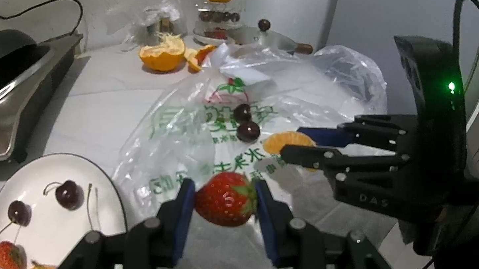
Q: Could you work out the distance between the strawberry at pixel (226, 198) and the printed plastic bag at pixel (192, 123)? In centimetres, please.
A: 14.4 cm
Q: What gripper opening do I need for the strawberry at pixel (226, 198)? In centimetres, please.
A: 3.3 cm
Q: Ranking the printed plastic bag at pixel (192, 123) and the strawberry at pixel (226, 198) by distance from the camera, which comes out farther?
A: the printed plastic bag
